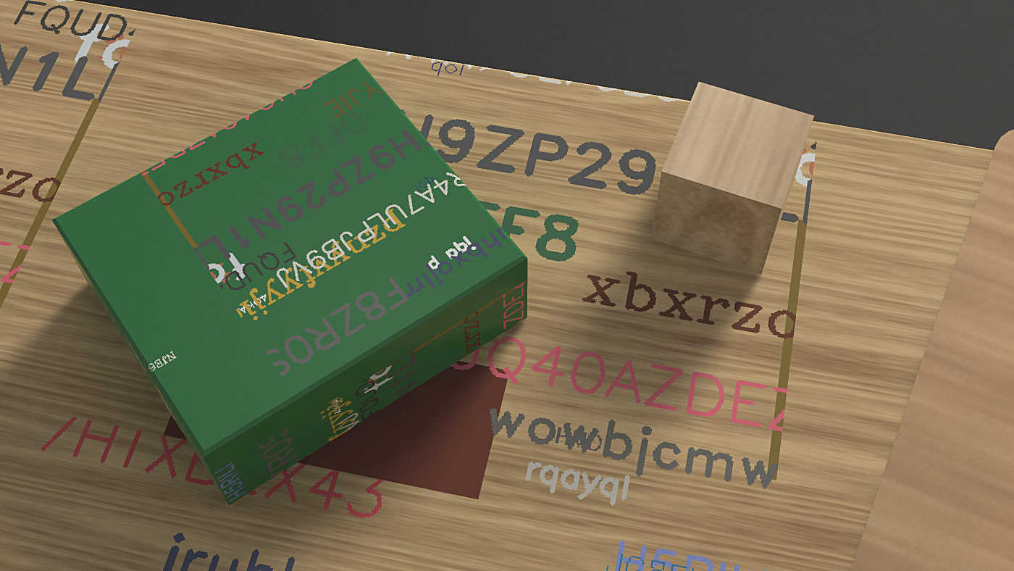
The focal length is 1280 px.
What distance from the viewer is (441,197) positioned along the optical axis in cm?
29.1

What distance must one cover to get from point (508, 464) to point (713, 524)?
0.05 meters

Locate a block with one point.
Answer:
[729,177]

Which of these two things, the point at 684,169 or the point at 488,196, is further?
the point at 488,196

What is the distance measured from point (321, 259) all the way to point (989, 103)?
4.294 ft

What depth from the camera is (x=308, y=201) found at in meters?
0.29

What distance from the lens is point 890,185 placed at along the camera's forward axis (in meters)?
0.33

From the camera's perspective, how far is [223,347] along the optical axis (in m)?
0.27

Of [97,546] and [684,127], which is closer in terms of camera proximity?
[97,546]

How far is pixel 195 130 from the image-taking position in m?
0.34

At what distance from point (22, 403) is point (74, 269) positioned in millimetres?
37

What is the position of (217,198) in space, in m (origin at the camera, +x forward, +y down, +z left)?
(0.292, -0.020, 0.066)

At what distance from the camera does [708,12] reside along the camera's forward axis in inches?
59.53

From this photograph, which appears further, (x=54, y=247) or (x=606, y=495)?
(x=54, y=247)

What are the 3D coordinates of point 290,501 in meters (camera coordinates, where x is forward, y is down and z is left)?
(0.284, 0.048, 0.048)

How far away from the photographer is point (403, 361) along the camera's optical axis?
284mm

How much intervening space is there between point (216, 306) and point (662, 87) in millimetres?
1223

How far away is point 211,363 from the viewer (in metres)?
0.27
